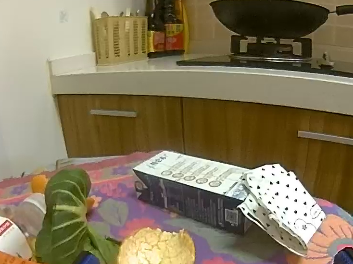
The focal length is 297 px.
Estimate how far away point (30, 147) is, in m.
0.653
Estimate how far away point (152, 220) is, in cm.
29.0
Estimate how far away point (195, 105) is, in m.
0.554
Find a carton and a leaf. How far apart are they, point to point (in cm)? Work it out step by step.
Carton: pixel (192, 193), depth ≈ 27.5 cm
Leaf: pixel (64, 219), depth ≈ 17.1 cm
Offset in the image plane ≈ 7.5 cm
Depth offset = 27.5 - 17.1 = 10.4 cm
Distance = √(offset in the image plane² + depth offset²) = √(7.5² + 10.4²) = 12.8 cm
